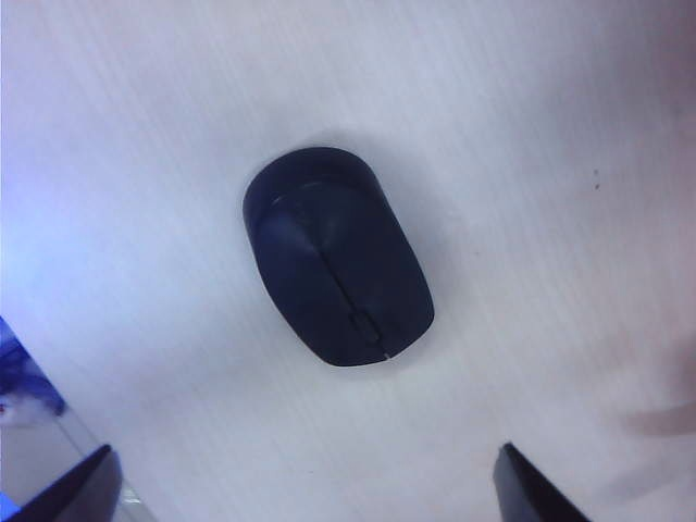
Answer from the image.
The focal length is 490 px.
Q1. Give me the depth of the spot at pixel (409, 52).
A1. 19.9 centimetres

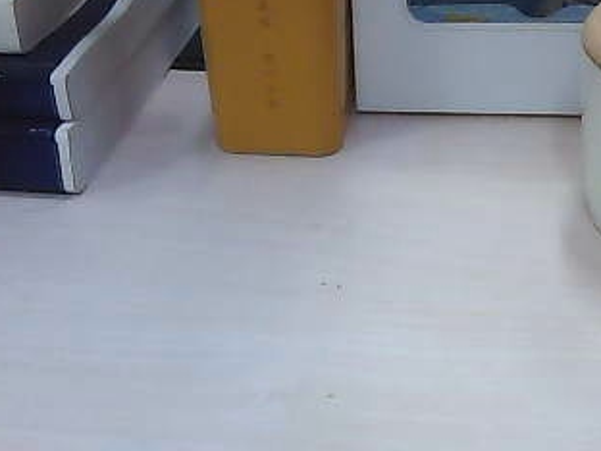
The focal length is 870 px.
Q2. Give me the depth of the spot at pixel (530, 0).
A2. 39.2 centimetres

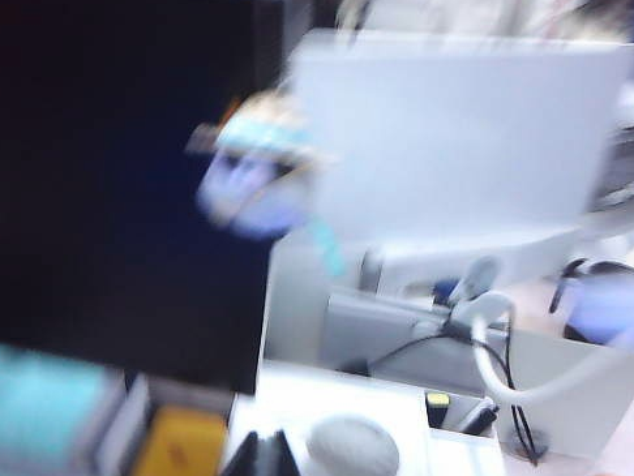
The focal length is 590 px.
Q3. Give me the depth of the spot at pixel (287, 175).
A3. 28.2 centimetres

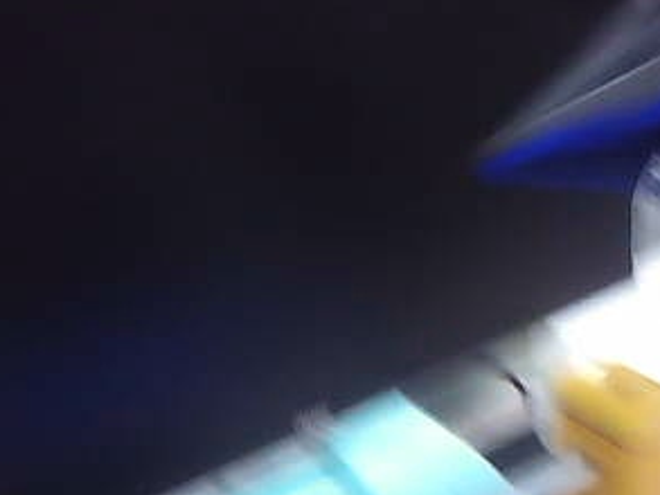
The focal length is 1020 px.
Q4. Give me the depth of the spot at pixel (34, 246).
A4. 47.8 centimetres

